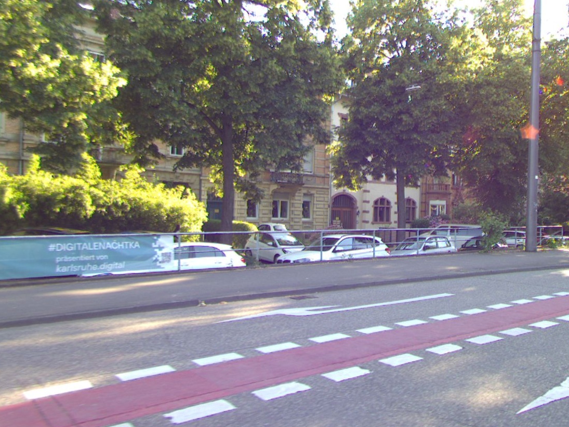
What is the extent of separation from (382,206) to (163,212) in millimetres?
25948

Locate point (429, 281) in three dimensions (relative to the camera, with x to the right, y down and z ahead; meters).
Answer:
(3.22, 1.44, 11.11)

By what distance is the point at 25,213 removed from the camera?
23101 millimetres

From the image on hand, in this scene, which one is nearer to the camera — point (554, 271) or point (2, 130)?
point (554, 271)

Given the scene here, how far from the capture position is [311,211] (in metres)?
41.7

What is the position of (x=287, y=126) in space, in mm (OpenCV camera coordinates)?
(158, -3101, 19174)

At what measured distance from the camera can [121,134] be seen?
81.7 ft

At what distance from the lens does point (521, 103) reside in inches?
1156

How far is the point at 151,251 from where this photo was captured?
11.3m

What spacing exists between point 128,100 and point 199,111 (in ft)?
11.0

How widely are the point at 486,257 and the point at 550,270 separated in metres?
2.44

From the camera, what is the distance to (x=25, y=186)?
77.2 ft

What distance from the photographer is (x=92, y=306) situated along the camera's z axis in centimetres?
808

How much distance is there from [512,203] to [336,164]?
465 inches

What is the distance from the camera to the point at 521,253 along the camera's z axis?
1685 centimetres

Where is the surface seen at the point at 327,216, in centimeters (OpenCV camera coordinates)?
(354, 25, 4224)

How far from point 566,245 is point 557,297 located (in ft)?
45.3

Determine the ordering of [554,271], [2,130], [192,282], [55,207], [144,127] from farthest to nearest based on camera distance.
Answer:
[2,130] → [55,207] → [144,127] → [554,271] → [192,282]

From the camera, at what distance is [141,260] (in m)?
11.2

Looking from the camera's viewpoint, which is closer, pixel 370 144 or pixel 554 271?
pixel 554 271

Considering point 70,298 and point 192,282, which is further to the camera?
point 192,282

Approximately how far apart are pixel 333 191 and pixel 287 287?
33175 mm

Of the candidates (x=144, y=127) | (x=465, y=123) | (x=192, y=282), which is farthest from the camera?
(x=465, y=123)
